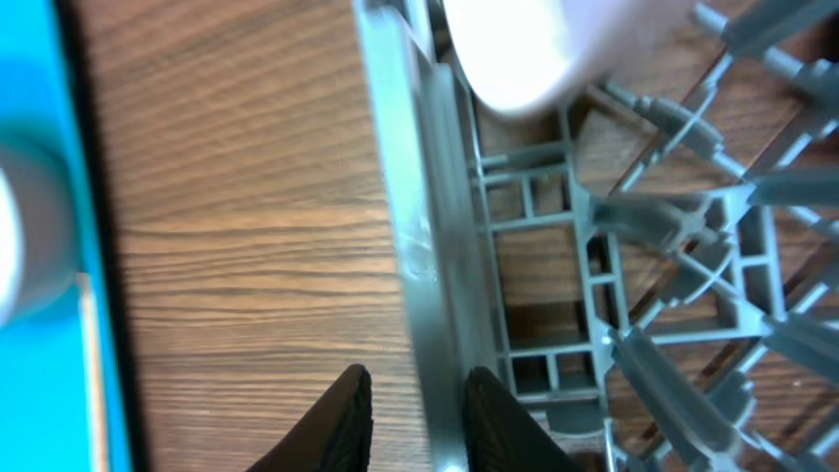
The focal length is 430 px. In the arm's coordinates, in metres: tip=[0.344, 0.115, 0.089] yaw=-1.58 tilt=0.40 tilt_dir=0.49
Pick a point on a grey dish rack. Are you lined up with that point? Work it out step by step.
Grey dish rack: pixel (709, 228)
Where the gripper would land: (414, 390)
Gap right in the image ~ 0.093 m
Gap up in the image ~ 0.033 m
Image right, in the arm's axes = (cos(yaw), sin(yaw)) = (cos(-1.58), sin(-1.58)) = (-0.009, -1.000)
Image up, in the arm's axes = (-sin(yaw), cos(yaw)) = (1.000, -0.009)
Move = gap right * image right + gap up * image up = 0.093 * (-0.009, -1.000) + 0.033 * (1.000, -0.009) = (0.032, -0.093) m
Goal = tip + move = (0.344, 0.115) + (0.032, -0.093) = (0.376, 0.022) m
Length of the move = sqrt(0.032**2 + (-0.093)**2) = 0.098 m
Lined up (within 0.02 m)? 0.098 >= 0.02, so no
